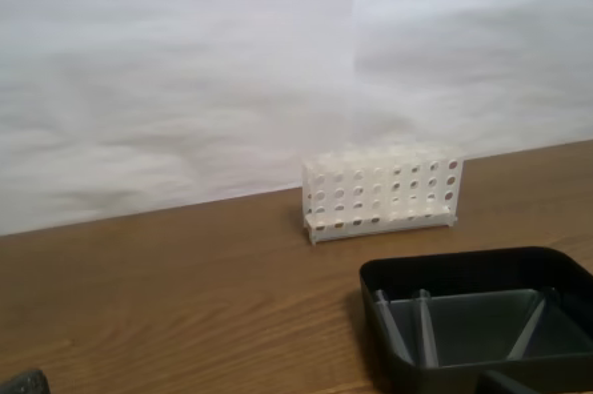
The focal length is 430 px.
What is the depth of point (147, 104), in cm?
55.9
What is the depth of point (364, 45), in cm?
58.5
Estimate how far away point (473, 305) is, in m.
0.39
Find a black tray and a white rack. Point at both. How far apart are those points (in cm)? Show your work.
Black tray: pixel (504, 310), depth ≈ 38.4 cm
White rack: pixel (377, 191), depth ≈ 49.0 cm
Offset in the image plane ≈ 14.6 cm
Depth offset = 49.0 - 38.4 = 10.6 cm
Distance = sqrt(offset in the image plane^2 + depth offset^2) = sqrt(14.6^2 + 10.6^2) = 18.0 cm
